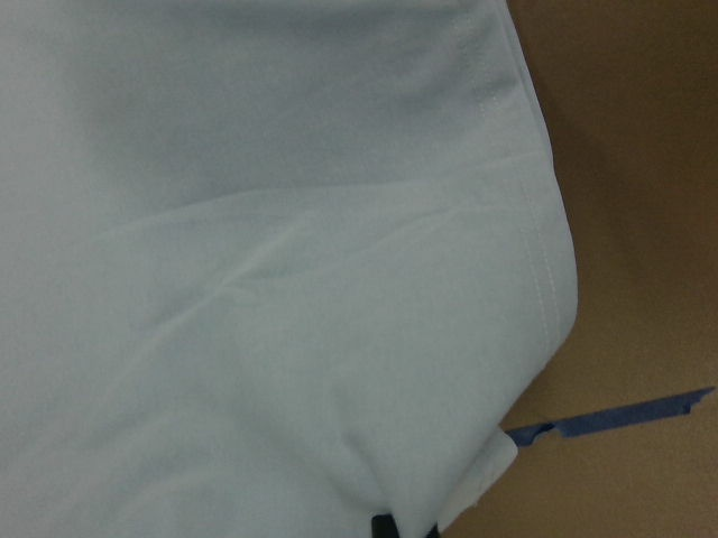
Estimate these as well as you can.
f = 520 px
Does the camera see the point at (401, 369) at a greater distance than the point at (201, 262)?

no

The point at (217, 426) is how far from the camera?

approximately 22.2 cm

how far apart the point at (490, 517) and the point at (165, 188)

approximately 21.9 cm

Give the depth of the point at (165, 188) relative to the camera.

approximately 23.2 cm

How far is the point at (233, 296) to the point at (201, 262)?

approximately 2.1 cm

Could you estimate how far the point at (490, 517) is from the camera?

approximately 25.3 cm

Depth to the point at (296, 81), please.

approximately 22.6 cm

